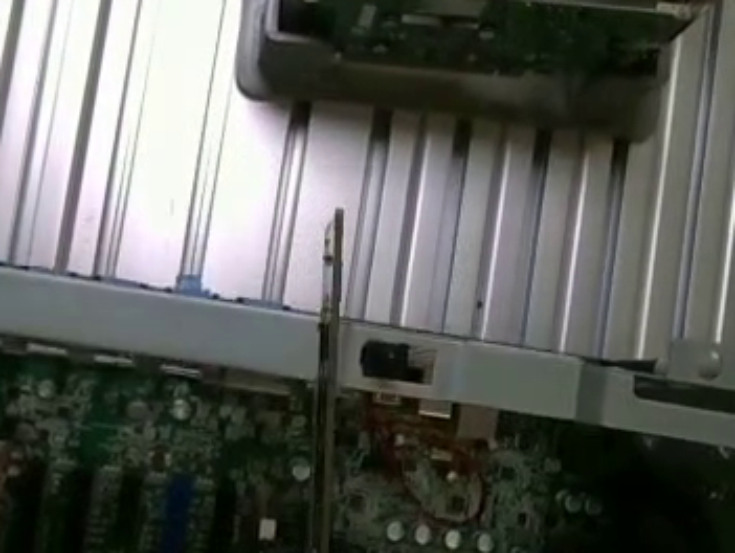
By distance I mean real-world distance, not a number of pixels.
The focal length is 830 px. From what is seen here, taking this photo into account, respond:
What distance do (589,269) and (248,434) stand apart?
18.4 centimetres

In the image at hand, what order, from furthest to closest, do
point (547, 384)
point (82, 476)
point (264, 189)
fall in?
point (264, 189) → point (82, 476) → point (547, 384)

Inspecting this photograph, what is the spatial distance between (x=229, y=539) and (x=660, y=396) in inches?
7.43

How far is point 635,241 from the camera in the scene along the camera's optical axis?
16.71 inches

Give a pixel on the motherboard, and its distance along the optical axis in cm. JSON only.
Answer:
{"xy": [103, 501], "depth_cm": 33.7}

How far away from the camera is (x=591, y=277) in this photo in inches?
16.41

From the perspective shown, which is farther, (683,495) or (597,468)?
(597,468)

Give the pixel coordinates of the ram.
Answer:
(333,373)

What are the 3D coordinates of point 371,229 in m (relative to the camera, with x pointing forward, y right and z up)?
(0.398, 0.001, 0.022)

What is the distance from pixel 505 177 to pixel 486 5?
98mm

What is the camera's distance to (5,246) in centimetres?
35.2

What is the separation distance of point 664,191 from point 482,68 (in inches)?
4.49

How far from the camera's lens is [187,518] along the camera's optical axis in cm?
34.4

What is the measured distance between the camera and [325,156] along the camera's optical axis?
1.305 feet

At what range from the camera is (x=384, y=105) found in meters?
0.41

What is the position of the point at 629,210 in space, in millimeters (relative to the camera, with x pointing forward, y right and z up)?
(426, 126, 31)

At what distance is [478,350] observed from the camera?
22.5 cm

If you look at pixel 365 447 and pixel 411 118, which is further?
pixel 411 118

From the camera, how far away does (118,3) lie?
0.38 meters
